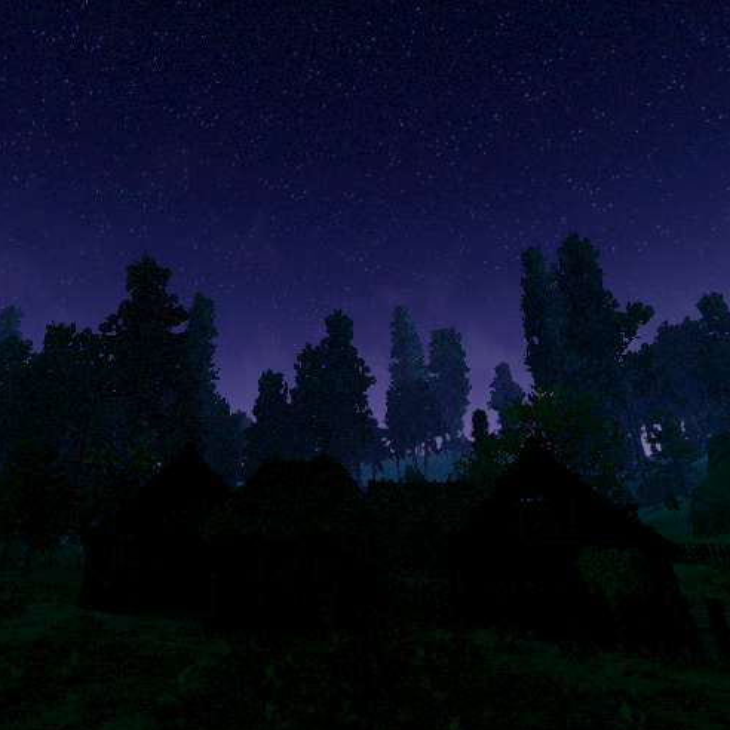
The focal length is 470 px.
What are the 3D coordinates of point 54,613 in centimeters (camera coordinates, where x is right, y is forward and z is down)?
(-1097, 1618, 863)

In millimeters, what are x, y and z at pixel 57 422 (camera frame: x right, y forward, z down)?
(-48466, 70883, 8704)

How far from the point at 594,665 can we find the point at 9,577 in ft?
116

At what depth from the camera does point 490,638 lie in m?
14.2

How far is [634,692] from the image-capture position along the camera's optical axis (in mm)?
9603

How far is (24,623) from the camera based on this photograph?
14.6 metres

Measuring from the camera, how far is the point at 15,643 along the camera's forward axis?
1253cm

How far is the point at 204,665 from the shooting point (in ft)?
36.2

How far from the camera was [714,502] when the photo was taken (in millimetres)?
56586

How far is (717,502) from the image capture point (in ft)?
185

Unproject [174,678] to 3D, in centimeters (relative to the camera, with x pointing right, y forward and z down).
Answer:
(-424, 1038, 681)

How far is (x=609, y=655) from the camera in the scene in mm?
12354

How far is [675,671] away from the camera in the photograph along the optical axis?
10.8 metres
